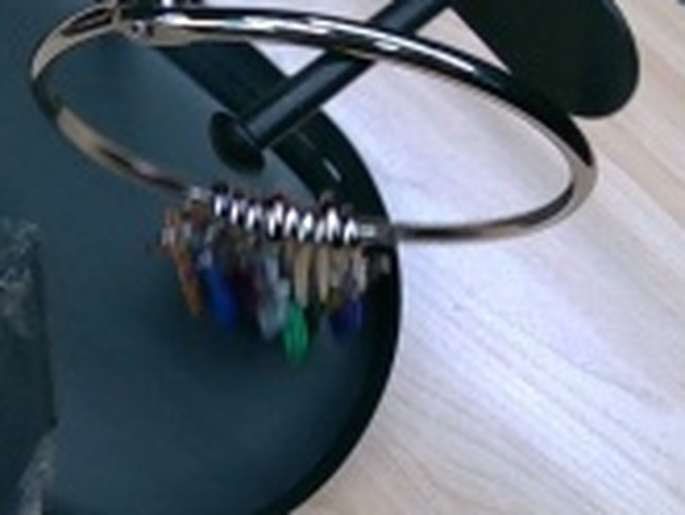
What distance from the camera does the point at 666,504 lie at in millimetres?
313

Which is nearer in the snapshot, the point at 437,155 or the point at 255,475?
the point at 255,475

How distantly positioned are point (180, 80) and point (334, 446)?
0.131 m

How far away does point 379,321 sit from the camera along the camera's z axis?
29.7cm

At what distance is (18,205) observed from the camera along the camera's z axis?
28.8cm

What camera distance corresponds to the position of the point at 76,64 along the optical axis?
29.8 cm

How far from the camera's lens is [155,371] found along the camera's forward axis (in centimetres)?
28.6

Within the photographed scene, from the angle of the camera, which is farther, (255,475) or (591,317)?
(591,317)

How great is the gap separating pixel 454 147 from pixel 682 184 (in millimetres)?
89

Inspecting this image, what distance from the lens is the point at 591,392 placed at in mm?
315

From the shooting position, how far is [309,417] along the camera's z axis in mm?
291

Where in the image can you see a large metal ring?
[317,114]

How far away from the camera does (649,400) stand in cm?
31.9

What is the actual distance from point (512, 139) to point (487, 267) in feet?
0.160

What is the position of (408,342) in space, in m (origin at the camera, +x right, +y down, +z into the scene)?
(0.022, 0.028, 0.304)

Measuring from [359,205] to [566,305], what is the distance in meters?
0.084

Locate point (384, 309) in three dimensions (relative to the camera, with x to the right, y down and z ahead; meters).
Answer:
(0.013, 0.017, 0.296)

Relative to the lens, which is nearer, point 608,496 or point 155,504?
point 155,504
